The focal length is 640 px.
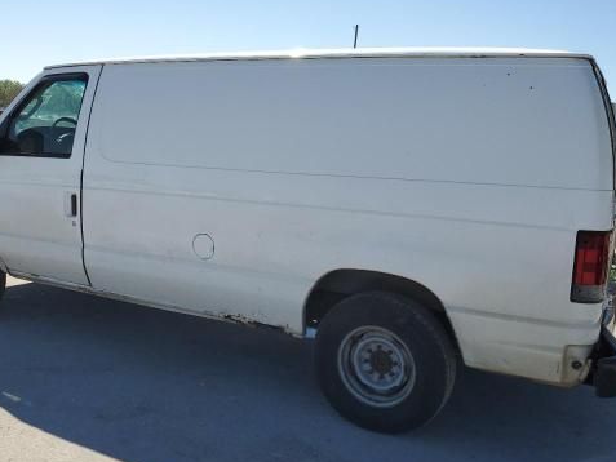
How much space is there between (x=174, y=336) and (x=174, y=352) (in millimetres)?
397

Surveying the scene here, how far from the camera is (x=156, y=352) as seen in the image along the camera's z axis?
192 inches

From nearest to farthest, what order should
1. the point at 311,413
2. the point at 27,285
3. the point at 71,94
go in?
the point at 311,413 < the point at 71,94 < the point at 27,285

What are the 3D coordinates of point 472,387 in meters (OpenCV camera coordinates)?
(1.16, 1.12, 4.63)

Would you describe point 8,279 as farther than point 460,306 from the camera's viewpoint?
Yes

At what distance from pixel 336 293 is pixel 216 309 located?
816mm

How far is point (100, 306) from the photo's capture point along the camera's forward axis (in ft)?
19.5

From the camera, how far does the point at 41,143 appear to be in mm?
4788

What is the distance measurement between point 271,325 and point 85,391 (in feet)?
4.20

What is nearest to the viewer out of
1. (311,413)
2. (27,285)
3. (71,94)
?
(311,413)

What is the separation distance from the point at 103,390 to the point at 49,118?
7.05 ft

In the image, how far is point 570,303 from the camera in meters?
3.29

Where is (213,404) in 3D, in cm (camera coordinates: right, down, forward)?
(-60, 110, 405)

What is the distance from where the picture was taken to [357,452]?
357 centimetres

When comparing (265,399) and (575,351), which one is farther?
(265,399)

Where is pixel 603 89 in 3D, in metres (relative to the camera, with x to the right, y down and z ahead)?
(1.55, -0.74, 3.45)

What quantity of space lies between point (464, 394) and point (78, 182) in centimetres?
311

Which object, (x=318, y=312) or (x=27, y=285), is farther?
(x=27, y=285)

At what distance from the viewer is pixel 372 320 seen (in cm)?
372

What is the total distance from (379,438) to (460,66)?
215cm

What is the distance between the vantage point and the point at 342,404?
389cm

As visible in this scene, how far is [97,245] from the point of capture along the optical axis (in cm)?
456

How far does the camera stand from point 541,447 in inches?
151
